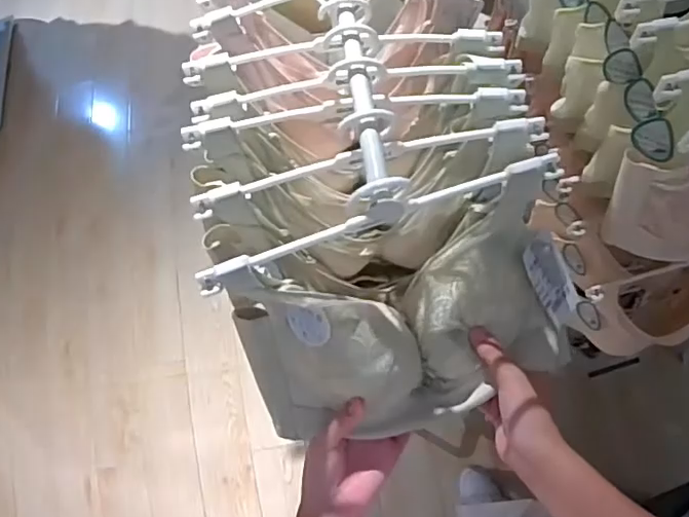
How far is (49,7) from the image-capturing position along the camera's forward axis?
6.933ft

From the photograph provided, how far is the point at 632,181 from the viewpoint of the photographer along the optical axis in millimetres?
555

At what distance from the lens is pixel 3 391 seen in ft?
5.485

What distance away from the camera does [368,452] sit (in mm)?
555

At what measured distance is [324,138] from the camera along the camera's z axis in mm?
578

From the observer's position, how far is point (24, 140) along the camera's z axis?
1996 mm
